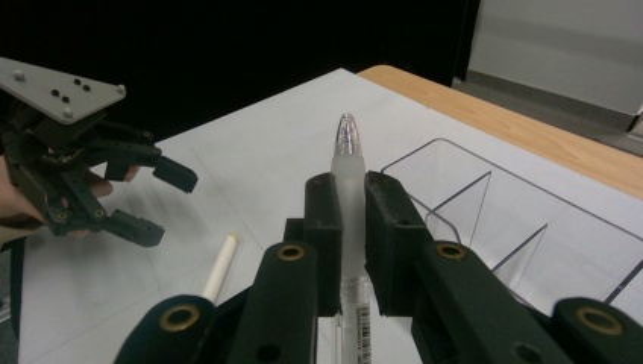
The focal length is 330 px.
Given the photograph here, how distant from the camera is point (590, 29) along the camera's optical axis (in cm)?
129.7

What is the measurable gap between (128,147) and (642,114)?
5.905 feet

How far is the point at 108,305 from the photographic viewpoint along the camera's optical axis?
0.908 ft

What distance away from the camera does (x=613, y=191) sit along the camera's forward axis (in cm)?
30.7

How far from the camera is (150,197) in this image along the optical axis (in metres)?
0.38

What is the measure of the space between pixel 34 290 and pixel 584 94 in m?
1.86

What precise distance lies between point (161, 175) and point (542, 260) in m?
0.32

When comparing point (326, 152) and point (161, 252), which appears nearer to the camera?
point (161, 252)

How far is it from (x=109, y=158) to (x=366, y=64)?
124.2 cm

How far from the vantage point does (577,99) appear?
145.0cm

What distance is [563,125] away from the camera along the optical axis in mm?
1443

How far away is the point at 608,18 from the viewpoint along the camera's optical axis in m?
1.25

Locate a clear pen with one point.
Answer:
(348, 197)

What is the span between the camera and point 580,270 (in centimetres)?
18.8

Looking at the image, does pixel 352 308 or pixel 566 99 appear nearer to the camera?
pixel 352 308

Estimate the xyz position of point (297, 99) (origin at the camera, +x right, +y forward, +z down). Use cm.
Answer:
(-3.5, 51.6, -13.0)

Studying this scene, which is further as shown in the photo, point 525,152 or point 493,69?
point 493,69

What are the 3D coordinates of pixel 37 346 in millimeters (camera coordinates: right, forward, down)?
(-222, 256, 129)
